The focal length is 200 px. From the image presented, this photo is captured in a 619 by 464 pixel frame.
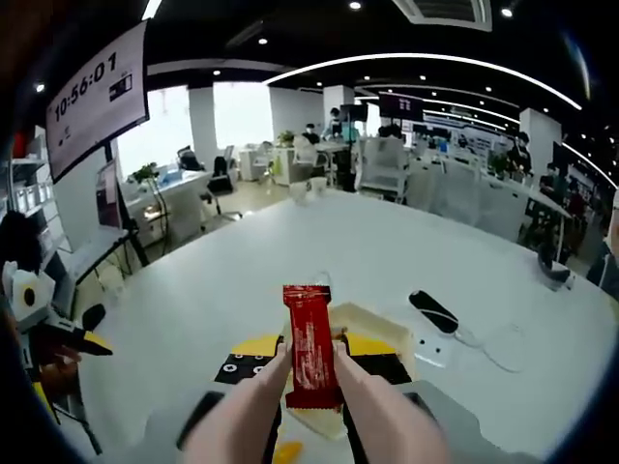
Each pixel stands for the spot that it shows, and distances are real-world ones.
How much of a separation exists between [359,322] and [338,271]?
0.160m

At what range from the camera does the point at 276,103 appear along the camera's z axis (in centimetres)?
470.2

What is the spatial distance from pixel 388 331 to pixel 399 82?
592.1 centimetres

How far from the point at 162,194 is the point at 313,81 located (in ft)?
17.750

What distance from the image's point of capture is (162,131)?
9.761 ft

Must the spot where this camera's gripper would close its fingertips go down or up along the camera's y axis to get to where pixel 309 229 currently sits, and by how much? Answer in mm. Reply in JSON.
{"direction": "up", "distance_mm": 86}

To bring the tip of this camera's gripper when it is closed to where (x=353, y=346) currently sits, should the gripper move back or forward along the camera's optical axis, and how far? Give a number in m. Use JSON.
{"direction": "back", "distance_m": 0.035}

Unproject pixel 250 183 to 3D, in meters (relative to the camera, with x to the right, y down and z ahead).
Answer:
(-1.421, -1.265, 4.335)

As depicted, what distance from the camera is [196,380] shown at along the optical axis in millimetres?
223

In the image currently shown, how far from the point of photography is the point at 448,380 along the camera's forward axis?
0.667 ft

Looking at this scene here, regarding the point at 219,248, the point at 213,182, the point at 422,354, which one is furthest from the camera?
the point at 213,182

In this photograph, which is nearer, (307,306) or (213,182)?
(307,306)

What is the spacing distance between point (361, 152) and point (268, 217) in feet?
5.073

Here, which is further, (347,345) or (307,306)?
(307,306)

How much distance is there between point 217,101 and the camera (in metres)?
3.627

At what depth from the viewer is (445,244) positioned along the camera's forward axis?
528 millimetres

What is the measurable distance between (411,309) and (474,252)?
0.347m

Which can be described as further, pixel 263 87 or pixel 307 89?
pixel 307 89

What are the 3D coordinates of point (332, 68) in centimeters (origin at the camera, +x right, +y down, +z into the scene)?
(47.0, -426.8, 376.2)

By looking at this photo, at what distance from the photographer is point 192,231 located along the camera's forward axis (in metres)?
2.292

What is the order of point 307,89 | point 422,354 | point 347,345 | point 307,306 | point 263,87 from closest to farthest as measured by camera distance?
point 347,345, point 307,306, point 422,354, point 263,87, point 307,89

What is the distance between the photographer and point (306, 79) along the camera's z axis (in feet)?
14.885

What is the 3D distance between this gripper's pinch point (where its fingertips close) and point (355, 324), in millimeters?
212

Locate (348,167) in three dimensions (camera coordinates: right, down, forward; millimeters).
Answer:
(685, -1392, 3767)

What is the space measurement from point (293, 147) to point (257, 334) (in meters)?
3.668

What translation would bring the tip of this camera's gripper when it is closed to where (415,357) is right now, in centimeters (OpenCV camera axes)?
(14.8, 12.9, 12.5)

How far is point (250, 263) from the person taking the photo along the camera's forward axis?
19.41 inches
